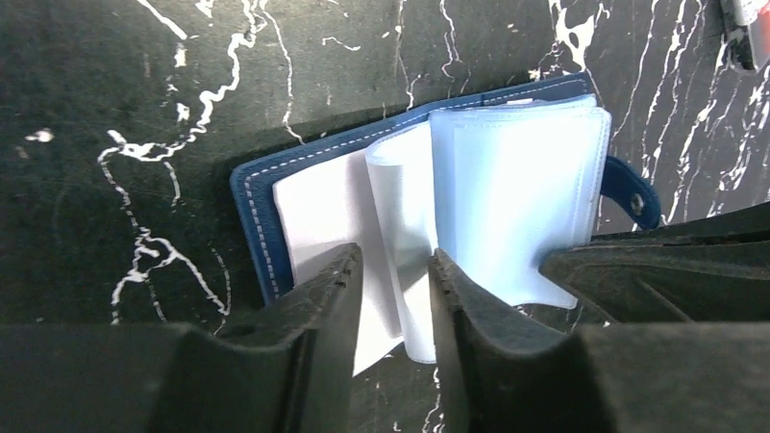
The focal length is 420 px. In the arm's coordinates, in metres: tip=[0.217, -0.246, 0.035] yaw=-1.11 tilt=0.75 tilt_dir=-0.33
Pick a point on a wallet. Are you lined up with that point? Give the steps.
Wallet: at (474, 177)
Going straight down, the gripper lands at: (393, 255)
Error right in the picture ≈ 0.033 m
Error up in the picture ≈ 0.025 m
Picture right, in the arm's axes = (cos(yaw), sin(yaw)) = (cos(-1.11), sin(-1.11)) = (0.445, -0.896)
Picture up, in the arm's axes = (-sin(yaw), cos(yaw)) = (0.896, 0.445)
Move = error right × picture right + error up × picture up = 0.033 × (0.445, -0.896) + 0.025 × (0.896, 0.445) = (0.037, -0.018) m
New position = tip + move = (0.217, -0.246) + (0.037, -0.018) = (0.254, -0.264) m
Length of the move = √(0.037² + (-0.018)²) = 0.041 m
Lined up (within 0.02 m)? 0.041 ≥ 0.02, so no
